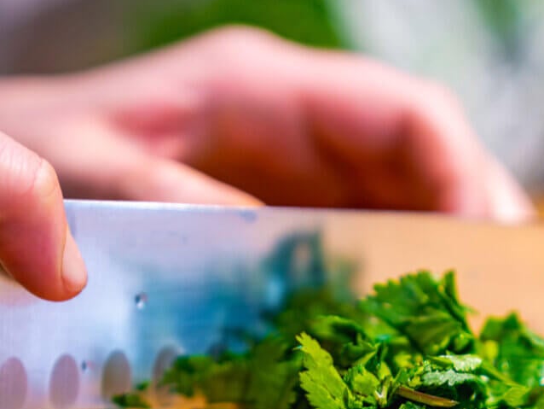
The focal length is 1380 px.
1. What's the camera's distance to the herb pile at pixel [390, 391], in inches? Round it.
12 in
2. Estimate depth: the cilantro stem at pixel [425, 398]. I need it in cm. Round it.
29 cm
